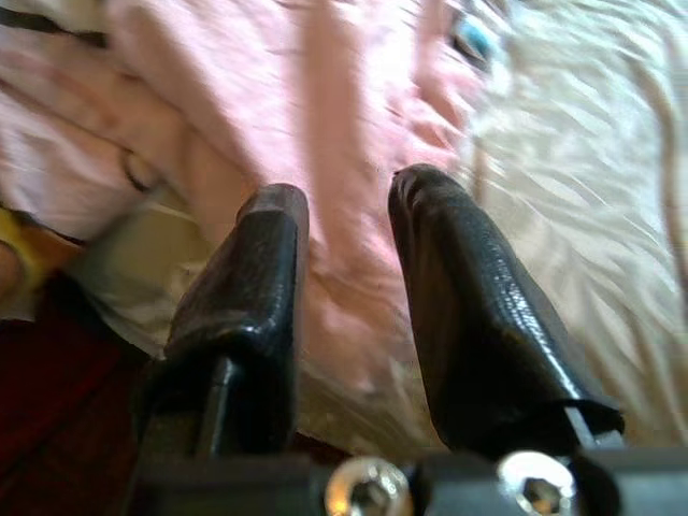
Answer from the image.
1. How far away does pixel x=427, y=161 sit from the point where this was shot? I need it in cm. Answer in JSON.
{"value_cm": 27.0}
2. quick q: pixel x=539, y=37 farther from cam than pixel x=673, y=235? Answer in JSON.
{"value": true}
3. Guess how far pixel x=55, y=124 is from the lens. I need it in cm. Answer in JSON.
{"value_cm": 26.4}
